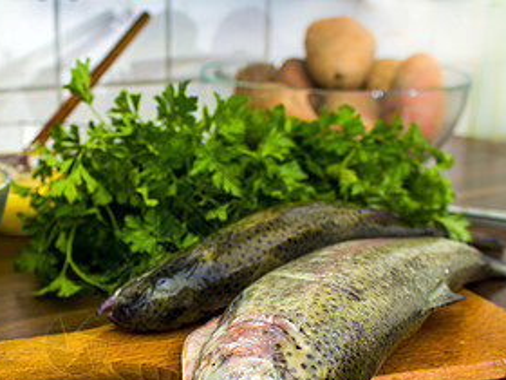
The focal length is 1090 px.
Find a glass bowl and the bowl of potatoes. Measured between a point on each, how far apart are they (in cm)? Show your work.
Glass bowl: pixel (367, 104), depth ≈ 88.6 cm
Bowl of potatoes: pixel (349, 82), depth ≈ 90.9 cm
Difference in the image plane ≈ 2.4 cm
Depth difference = 90.9 − 88.6 = 2.3 cm
Total distance = √(difference in the image plane² + depth difference²) = √(2.4² + 2.3²) = 3.3 cm
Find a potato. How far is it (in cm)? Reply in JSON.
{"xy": [418, 102], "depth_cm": 89.3}
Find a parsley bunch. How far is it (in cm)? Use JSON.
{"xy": [206, 181], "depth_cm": 76.6}
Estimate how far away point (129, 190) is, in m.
0.766
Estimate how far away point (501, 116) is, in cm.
97.8
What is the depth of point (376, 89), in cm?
90.7
